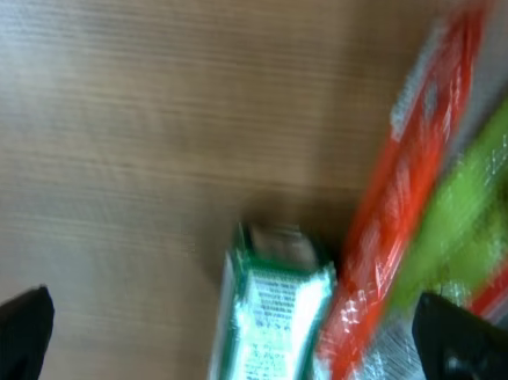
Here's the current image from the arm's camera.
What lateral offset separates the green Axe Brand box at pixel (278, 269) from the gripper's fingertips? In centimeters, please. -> Right 1.5 cm.
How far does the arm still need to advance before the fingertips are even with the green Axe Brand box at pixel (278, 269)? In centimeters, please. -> 2.4 cm.
